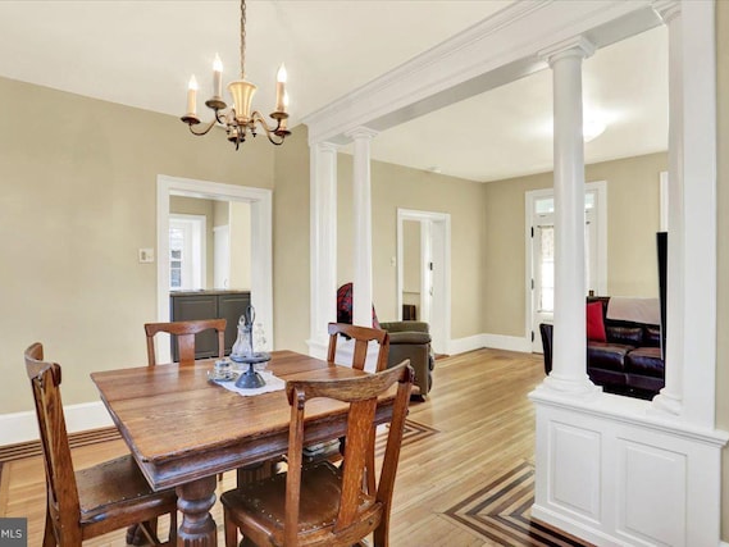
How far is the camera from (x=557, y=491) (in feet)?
6.90

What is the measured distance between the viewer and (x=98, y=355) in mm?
3337

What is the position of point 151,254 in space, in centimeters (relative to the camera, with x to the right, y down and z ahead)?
(-187, -17, 360)

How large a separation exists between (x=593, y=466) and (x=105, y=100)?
4158mm

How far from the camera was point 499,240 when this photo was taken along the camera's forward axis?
268 inches

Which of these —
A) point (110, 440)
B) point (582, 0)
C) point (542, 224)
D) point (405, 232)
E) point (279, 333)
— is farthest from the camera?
point (405, 232)

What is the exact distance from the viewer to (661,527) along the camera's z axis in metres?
1.78

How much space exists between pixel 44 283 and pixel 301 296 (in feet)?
6.79

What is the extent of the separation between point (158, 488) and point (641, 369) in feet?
12.9

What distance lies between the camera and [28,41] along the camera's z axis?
2.52 metres

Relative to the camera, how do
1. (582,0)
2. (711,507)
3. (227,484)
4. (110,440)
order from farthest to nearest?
(110,440) → (227,484) → (582,0) → (711,507)

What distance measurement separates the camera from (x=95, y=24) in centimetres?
235

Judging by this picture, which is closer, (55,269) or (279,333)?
(55,269)

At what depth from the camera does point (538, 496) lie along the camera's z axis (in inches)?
86.0

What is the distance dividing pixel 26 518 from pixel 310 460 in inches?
58.5

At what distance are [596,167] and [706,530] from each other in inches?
200

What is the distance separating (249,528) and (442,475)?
1626 millimetres

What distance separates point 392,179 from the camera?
5515 mm

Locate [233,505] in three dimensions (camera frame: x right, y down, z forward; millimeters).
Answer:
(-452, 800, 1423)

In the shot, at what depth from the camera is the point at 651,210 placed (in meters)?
5.32

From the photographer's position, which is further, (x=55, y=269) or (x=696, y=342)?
(x=55, y=269)

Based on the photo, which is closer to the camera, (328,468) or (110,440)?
(328,468)

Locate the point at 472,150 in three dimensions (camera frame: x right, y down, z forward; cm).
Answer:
(127, -146, 501)
